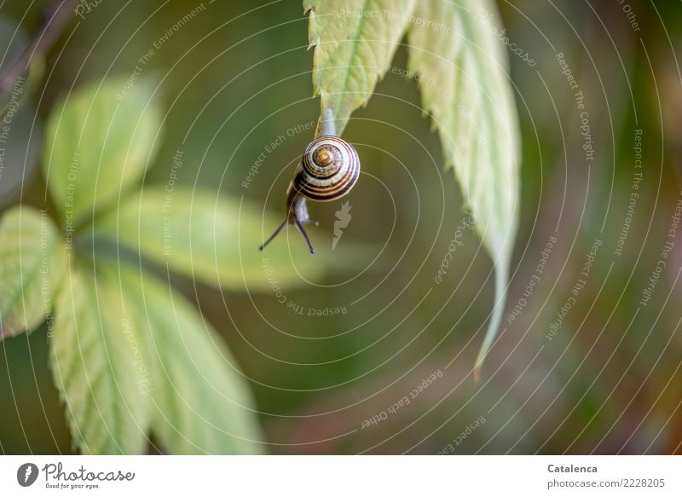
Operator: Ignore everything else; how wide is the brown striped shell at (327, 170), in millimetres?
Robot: 17 mm
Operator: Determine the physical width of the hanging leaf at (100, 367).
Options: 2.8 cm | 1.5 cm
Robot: 2.8 cm
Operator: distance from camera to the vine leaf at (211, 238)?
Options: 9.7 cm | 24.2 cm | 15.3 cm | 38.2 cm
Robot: 24.2 cm
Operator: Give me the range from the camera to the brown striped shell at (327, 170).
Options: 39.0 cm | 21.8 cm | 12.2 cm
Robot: 21.8 cm
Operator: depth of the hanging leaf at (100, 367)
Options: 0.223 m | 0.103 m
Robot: 0.223 m
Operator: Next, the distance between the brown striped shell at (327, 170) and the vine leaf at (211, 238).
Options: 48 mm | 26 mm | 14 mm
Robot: 48 mm
